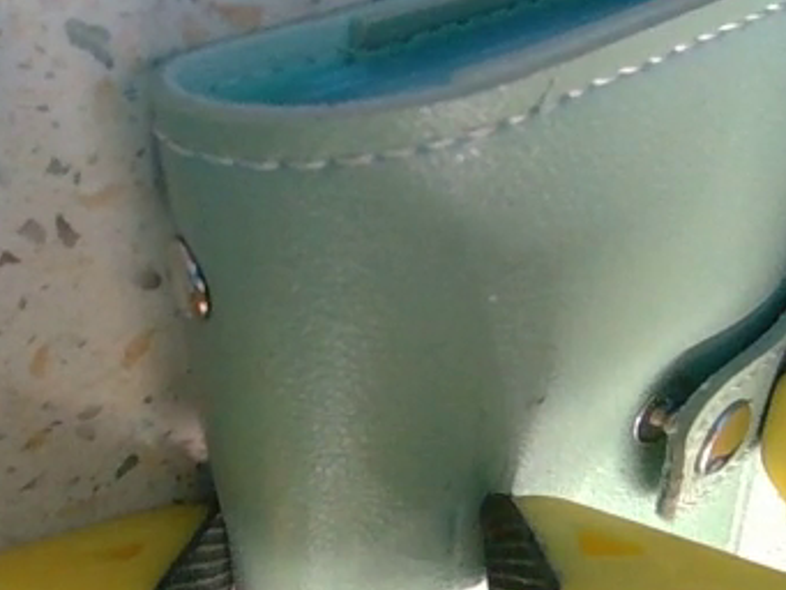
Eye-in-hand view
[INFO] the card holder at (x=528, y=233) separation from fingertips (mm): 41
